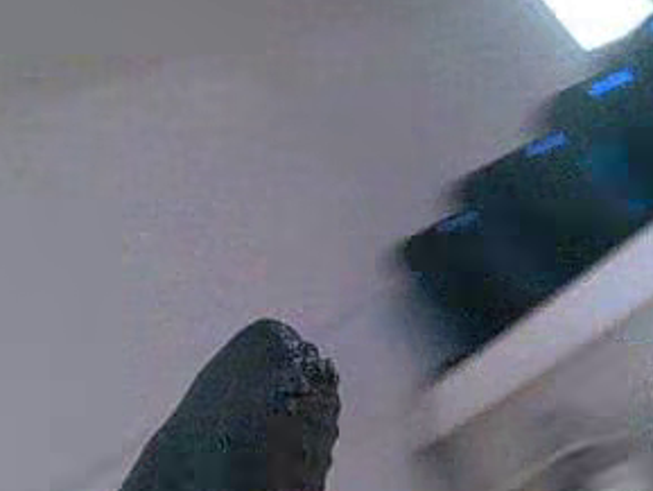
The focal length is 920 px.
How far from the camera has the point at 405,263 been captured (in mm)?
797

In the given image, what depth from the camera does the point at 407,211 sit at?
875mm

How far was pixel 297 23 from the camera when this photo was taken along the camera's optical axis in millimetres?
918

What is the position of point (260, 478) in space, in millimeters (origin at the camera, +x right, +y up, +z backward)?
(-5, -20, -76)

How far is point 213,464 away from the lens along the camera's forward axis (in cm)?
7.3

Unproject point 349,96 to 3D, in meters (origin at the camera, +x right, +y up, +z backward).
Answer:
(0.024, 0.144, -0.908)

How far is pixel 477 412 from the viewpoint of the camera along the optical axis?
29.04 inches

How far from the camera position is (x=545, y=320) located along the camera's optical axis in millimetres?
643

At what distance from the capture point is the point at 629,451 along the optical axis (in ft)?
1.86

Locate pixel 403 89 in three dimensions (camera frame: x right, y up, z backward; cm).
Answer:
(8.0, 15.9, -95.1)

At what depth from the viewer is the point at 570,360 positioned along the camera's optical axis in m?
0.66

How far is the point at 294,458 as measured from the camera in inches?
3.46
